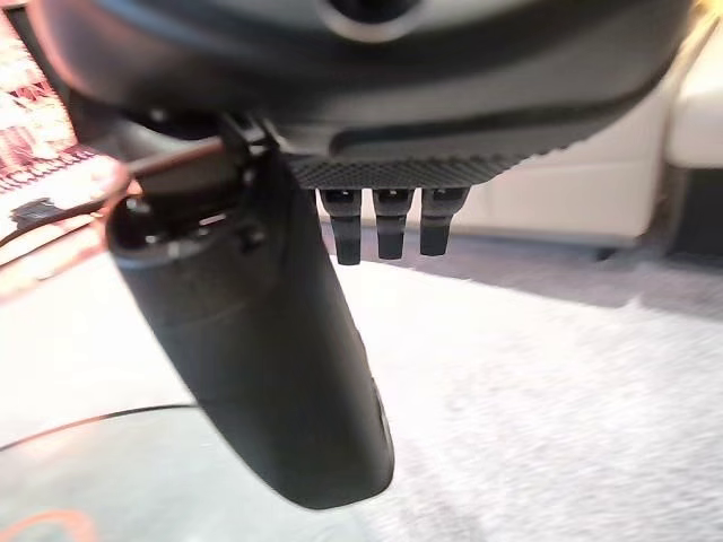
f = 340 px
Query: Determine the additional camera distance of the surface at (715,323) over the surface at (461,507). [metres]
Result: 0.084 m
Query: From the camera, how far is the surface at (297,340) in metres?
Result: 0.074 m
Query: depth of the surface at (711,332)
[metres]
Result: 0.507 m
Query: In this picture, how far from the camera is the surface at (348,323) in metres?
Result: 0.089 m
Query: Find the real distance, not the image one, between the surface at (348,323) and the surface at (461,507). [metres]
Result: 0.460 m
